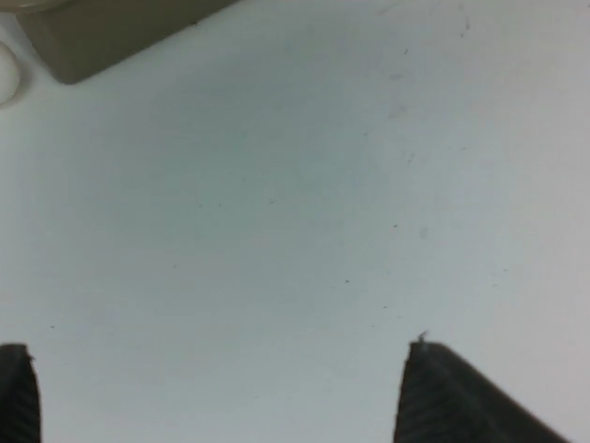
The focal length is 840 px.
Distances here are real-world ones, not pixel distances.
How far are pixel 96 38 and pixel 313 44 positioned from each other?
5.15 inches

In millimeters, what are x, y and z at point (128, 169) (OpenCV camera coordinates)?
(-90, -28, 447)

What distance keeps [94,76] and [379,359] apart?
239 mm

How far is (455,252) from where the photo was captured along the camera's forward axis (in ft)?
1.372

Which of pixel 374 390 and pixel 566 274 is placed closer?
pixel 374 390

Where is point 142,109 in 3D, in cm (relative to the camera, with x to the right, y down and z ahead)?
(-8.7, -6.4, 47.4)

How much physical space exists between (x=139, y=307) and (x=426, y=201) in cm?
15.4

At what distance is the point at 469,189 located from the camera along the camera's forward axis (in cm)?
44.2

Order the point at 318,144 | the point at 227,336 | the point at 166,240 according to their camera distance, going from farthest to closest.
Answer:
the point at 318,144, the point at 166,240, the point at 227,336

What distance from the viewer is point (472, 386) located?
0.105 m

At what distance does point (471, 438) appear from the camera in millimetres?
95

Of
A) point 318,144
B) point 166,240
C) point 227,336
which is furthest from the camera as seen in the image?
point 318,144

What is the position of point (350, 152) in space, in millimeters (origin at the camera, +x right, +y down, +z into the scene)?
(29, -37, 456)

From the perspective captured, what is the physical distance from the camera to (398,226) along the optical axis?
427 mm

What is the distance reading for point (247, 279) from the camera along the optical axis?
406mm

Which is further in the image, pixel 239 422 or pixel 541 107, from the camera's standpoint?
pixel 541 107

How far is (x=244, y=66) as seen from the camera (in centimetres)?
49.6

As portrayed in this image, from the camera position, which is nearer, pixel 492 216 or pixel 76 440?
pixel 76 440

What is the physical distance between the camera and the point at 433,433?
0.106 metres

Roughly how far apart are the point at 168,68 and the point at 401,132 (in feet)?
0.467

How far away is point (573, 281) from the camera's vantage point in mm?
410

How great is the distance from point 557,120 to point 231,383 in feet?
0.762

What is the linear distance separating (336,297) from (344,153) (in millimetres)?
90
